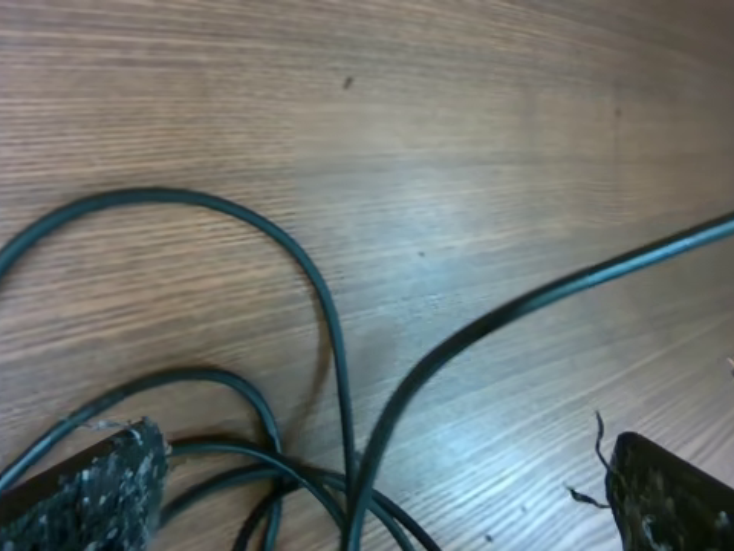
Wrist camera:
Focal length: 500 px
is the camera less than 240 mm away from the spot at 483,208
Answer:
no
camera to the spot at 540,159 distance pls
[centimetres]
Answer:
32.3
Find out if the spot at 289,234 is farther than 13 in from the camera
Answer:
no
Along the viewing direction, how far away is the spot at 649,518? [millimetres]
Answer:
79
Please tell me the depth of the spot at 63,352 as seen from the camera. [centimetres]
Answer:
18.4
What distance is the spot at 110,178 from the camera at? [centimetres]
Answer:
19.0
